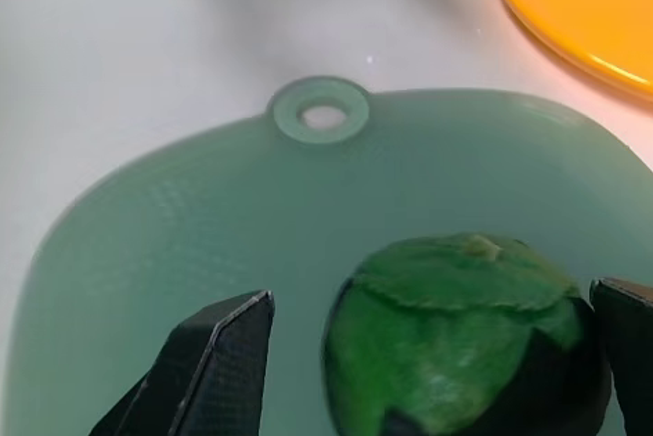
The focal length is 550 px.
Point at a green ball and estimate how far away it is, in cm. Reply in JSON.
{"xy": [465, 375], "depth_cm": 8.0}
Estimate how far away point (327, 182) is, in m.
0.191
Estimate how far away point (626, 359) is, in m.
0.087
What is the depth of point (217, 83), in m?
0.220
